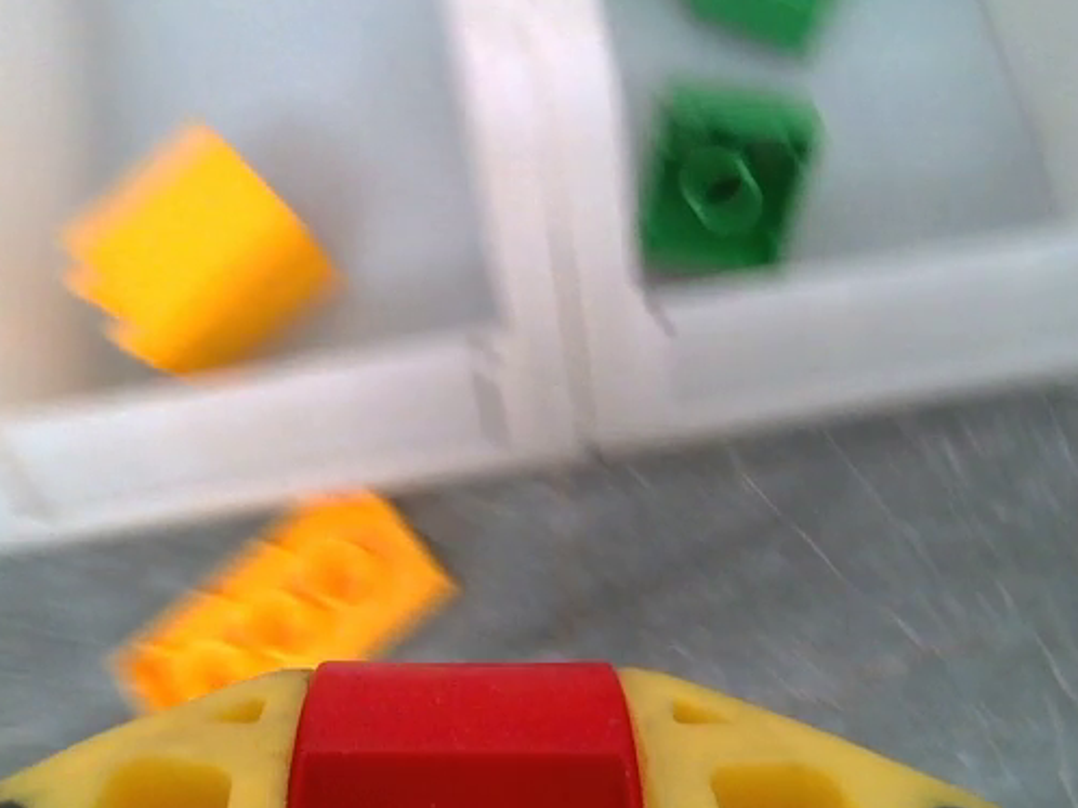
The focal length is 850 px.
Can I get the width of the green square brick at (732, 152)? Answer in millimeters.
30 millimetres wide.
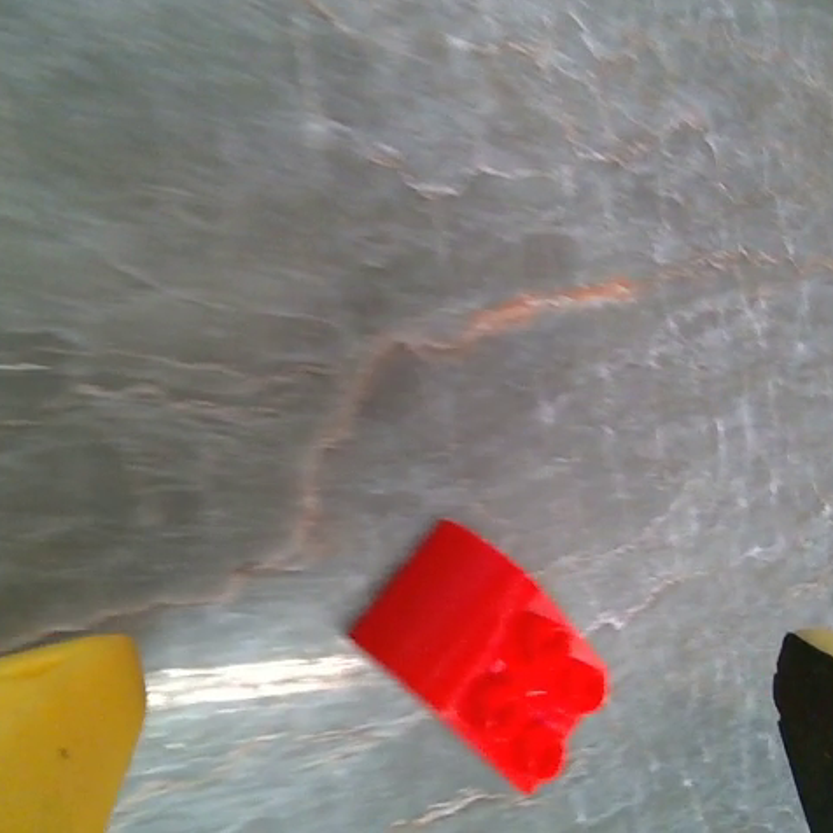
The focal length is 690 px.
Can I get the width of the glossy red lego? Answer in millimeters.
31 millimetres wide.
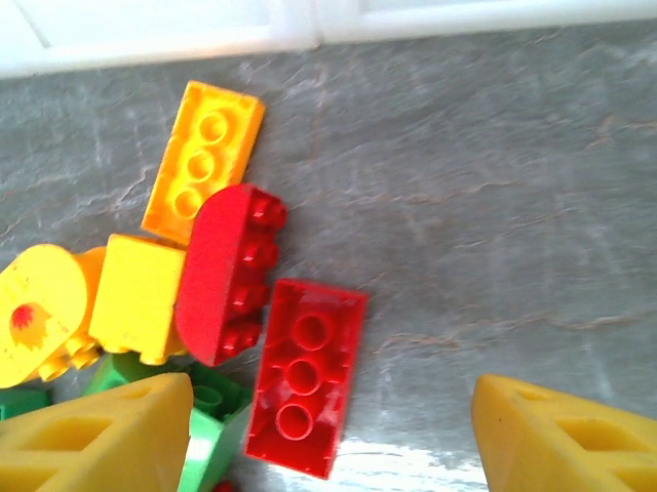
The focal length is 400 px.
Can I get the width of the red lego at (315, 320)? Answer in millimeters.
31 millimetres wide.
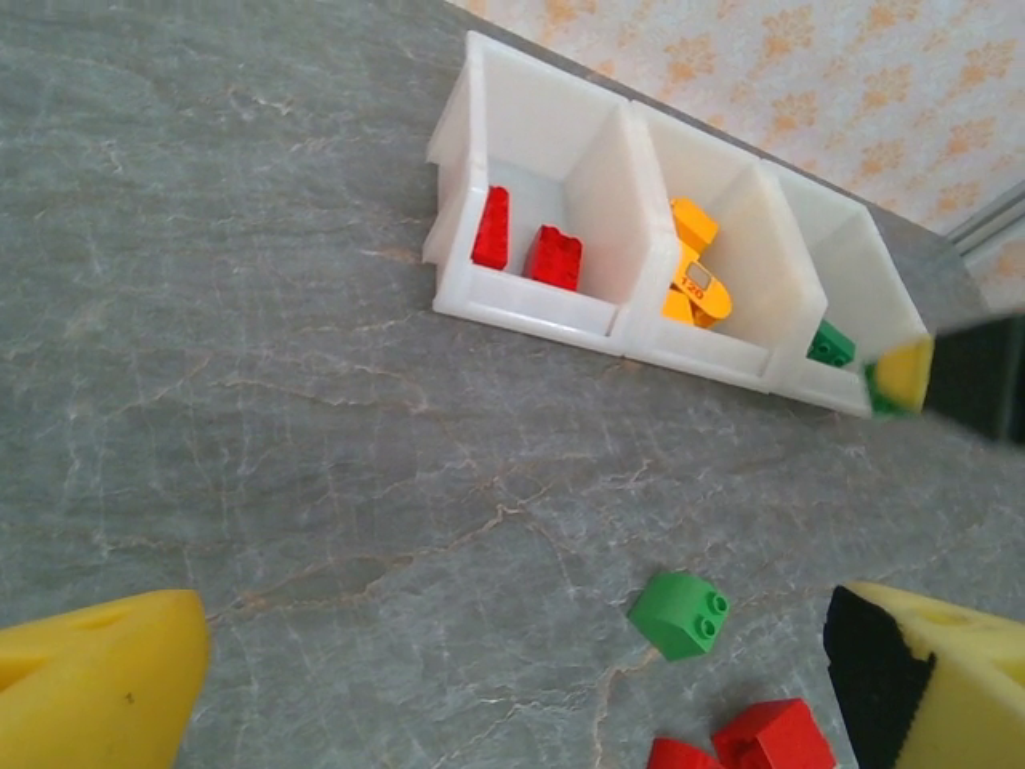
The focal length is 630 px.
Can I get the width of the green lego at (678, 612)? Answer in millimeters.
43 millimetres wide.
